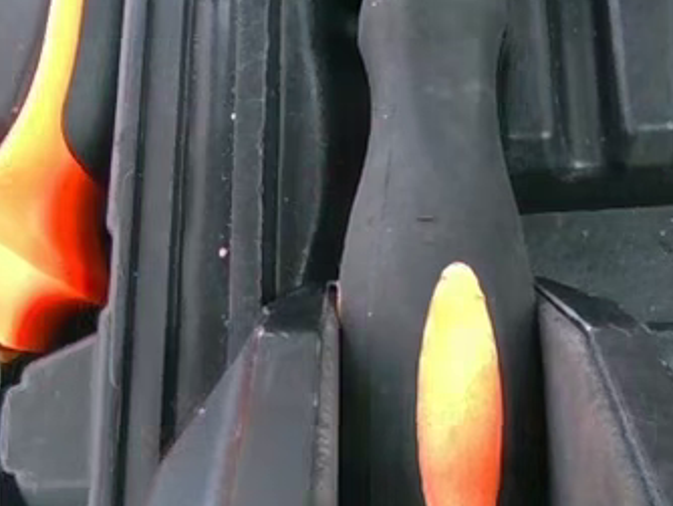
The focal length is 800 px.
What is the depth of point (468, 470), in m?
0.07
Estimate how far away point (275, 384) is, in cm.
6.9
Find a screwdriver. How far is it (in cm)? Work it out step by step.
Position in the image: (438, 448)
Edge pixels: (347, 244), (522, 244)
Apparent span = 522 − 347 = 175 px
Physical span ≈ 1.8 cm
Distance = focal length × physical span / apparent span = 800 × 1.8 / 175 = 8.2 cm
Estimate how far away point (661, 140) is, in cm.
10.0
